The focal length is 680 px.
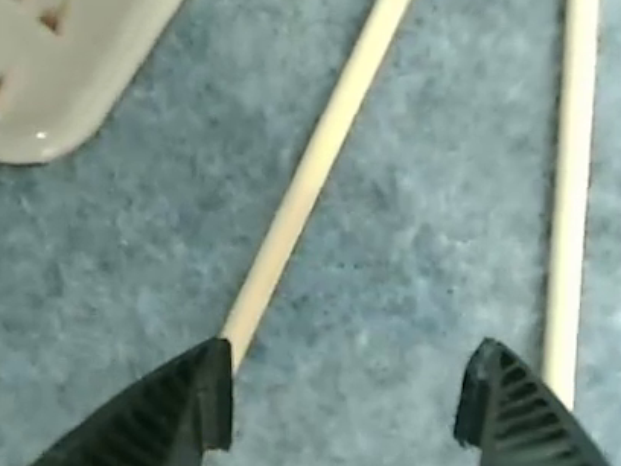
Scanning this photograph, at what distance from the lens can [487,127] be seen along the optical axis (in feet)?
0.45

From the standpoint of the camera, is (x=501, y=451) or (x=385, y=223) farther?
(x=385, y=223)

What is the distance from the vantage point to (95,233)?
5.33 inches

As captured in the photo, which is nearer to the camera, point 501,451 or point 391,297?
point 501,451

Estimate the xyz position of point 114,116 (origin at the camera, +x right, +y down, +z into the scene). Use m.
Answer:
(-0.039, -0.023, 0.137)

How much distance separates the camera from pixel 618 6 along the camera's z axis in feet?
0.46

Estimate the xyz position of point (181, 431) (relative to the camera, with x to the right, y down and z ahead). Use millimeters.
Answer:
(-19, 30, 101)

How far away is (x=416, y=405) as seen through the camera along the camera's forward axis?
5.30 inches

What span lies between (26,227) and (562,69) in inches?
4.38

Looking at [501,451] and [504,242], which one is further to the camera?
[504,242]

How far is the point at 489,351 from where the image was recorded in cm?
11.7

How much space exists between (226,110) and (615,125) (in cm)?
7.7

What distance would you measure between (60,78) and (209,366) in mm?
57

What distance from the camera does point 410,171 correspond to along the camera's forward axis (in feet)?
0.45

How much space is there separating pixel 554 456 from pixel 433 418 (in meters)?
0.04

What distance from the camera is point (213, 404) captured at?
0.11m

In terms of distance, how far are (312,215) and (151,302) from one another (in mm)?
36

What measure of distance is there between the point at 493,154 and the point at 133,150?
0.07 metres

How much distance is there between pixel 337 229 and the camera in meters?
0.14

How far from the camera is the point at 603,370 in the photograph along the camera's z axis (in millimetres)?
134

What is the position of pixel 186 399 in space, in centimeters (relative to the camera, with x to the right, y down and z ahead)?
(-1.9, 2.6, 10.7)
